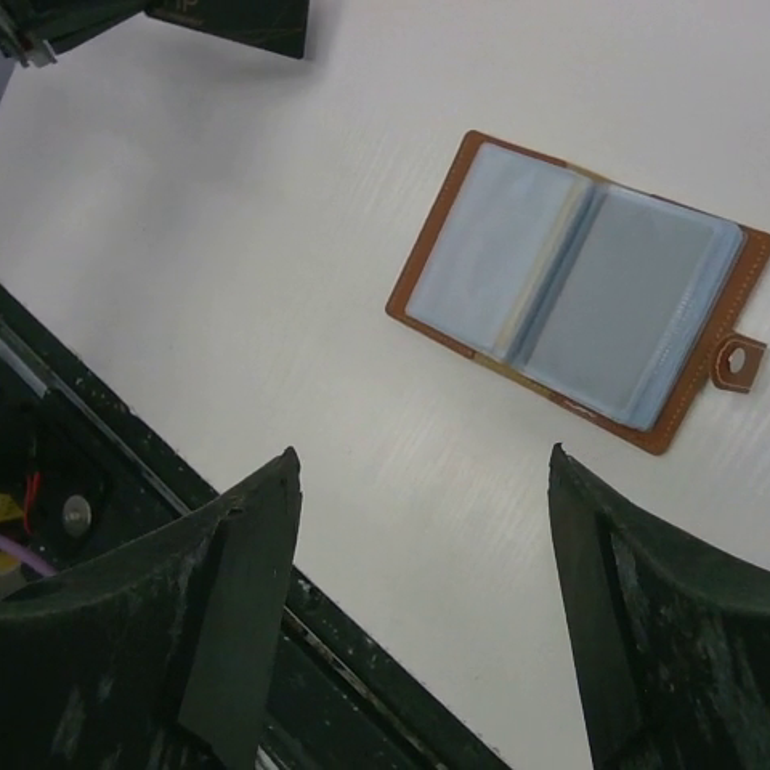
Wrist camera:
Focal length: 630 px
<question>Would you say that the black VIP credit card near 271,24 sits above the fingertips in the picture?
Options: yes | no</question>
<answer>yes</answer>
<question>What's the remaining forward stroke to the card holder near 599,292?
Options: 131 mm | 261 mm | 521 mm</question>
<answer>131 mm</answer>
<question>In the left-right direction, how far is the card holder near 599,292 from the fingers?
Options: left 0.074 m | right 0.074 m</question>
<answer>right 0.074 m</answer>
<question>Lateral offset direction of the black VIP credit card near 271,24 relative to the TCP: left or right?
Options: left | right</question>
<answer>left</answer>
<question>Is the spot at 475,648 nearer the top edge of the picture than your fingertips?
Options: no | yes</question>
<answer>no</answer>
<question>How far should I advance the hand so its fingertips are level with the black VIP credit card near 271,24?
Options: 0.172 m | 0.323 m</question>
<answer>0.323 m</answer>
